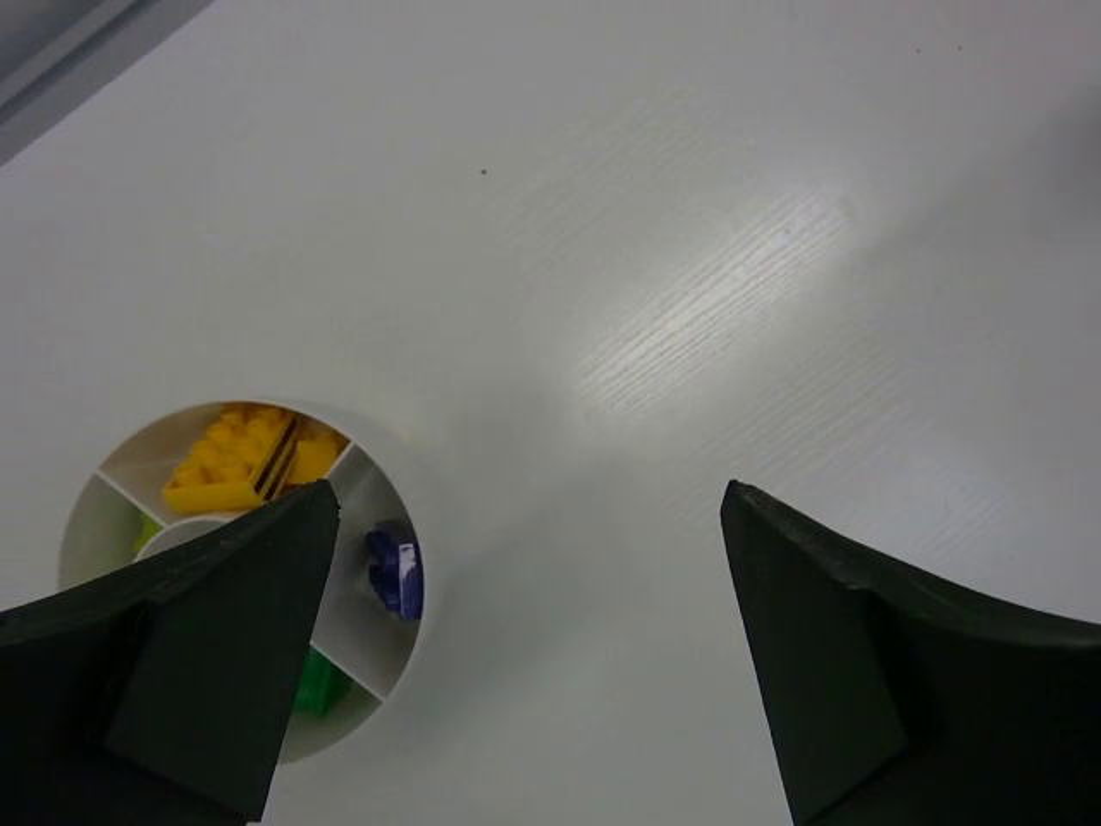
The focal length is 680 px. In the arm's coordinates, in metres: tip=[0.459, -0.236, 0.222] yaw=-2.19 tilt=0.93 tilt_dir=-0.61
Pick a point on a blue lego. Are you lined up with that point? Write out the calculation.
Blue lego: at (396, 572)
Where the gripper would land, going straight down: (551, 471)
Offset right in the image ~ -0.062 m
Offset up in the image ~ -0.038 m
Image right, in the arm's axes = (cos(yaw), sin(yaw)) = (cos(-2.19), sin(-2.19)) = (-0.580, -0.814)
Image up, in the arm's axes = (-sin(yaw), cos(yaw)) = (0.814, -0.580)
Move = offset right * image right + offset up * image up = -0.062 * (-0.580, -0.814) + (-0.038) * (0.814, -0.580) = (0.005, 0.073) m
Target = tip + move = (0.459, -0.236) + (0.005, 0.073) = (0.464, -0.163) m
Length of the move = sqrt(0.005**2 + 0.073**2) = 0.073 m
Lined up (within 0.02 m)? 0.073 >= 0.02, so no
